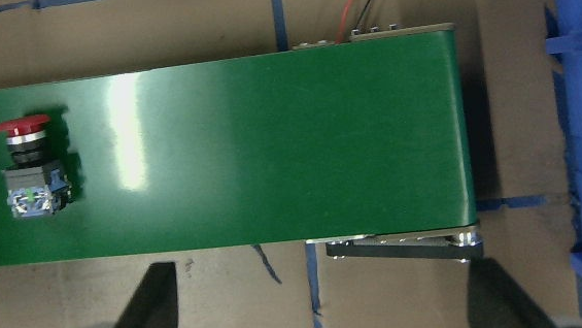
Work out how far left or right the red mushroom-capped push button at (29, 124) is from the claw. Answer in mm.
218 mm to the left
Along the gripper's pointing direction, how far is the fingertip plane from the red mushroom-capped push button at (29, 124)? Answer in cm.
22.7 cm
